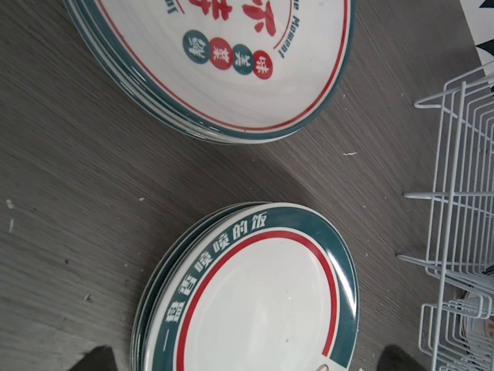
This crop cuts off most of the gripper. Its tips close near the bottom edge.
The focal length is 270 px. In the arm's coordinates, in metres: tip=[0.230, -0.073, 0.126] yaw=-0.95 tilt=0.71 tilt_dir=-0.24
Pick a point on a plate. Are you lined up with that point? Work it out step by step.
Plate: pixel (250, 344)
Going straight down, the gripper lands at: (174, 303)
Gap right in the picture ≈ 0.059 m
Gap up in the picture ≈ -0.042 m
Picture right, in the arm's axes = (cos(yaw), sin(yaw)) = (cos(-0.95), sin(-0.95)) = (0.582, -0.813)
Picture up, in the arm's axes = (-sin(yaw), cos(yaw)) = (0.813, 0.582)
Move = gap right × picture right + gap up × picture up = 0.059 × (0.582, -0.813) + (-0.042) × (0.813, 0.582) = (0.000, -0.072) m
Target = tip + move = (0.230, -0.073) + (0.000, -0.072) = (0.230, -0.145) m
Distance to move = √(0.000² + (-0.072)²) = 0.072 m
Lined up (within 0.02 m)? 0.072 ≥ 0.02, so no
